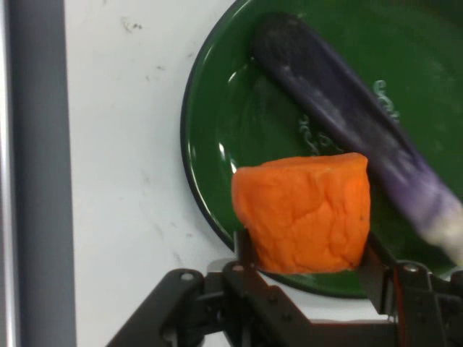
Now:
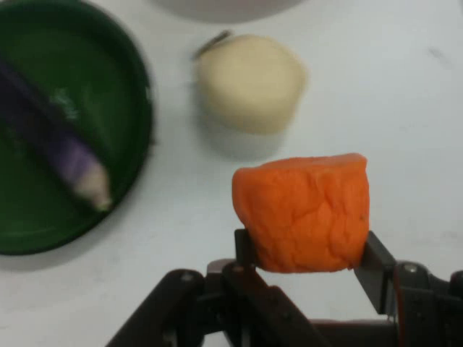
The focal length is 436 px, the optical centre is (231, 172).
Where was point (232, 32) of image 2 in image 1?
out of view
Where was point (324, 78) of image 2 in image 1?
out of view
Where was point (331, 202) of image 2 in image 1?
moved
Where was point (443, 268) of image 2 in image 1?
out of view
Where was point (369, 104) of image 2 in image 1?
out of view
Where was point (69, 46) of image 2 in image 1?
[398, 25]
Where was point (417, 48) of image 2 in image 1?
out of view
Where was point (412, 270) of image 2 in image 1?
on the gripper
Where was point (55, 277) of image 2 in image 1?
[343, 317]
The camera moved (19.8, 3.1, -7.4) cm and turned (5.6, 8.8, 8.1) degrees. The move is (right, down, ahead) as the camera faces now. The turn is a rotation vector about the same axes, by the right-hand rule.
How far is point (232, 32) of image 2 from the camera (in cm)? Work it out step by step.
In image 1: out of view, so can't triangulate
Depth by eye ≈ 39.0 cm
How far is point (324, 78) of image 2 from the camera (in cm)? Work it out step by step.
In image 1: out of view, so can't triangulate
Depth by eye ≈ 37.6 cm
